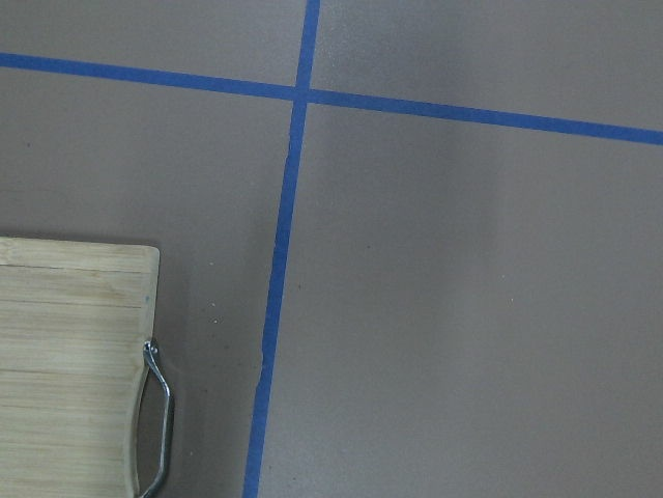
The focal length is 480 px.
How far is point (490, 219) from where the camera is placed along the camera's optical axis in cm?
34.9

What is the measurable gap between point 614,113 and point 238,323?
0.319m

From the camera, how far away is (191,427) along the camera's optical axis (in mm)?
329

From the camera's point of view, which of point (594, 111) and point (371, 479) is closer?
point (371, 479)

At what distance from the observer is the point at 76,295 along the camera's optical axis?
1.046 feet

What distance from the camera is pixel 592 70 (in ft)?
1.185

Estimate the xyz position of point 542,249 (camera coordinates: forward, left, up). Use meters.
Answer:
(0.348, -0.153, -0.002)

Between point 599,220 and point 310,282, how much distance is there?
217 mm

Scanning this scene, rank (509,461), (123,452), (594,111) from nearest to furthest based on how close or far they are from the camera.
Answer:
1. (123,452)
2. (509,461)
3. (594,111)

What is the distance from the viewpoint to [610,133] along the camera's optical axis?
357 millimetres

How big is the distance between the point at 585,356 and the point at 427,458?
0.135 meters

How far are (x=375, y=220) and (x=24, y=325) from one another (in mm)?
248

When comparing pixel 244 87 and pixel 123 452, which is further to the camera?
pixel 244 87

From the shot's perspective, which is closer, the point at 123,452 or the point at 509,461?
the point at 123,452

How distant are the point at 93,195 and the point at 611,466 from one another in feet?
1.361

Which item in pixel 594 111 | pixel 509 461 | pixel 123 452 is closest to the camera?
pixel 123 452

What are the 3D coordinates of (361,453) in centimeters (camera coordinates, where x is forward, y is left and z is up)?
(33.2, -2.0, -14.3)

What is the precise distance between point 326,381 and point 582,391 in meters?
0.183

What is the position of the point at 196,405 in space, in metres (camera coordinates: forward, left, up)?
(0.330, 0.094, -0.109)

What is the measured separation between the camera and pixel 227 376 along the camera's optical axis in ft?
1.091

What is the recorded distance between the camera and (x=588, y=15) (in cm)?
36.5

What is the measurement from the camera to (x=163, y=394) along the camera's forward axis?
0.328 meters

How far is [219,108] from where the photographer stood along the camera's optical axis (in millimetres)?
349
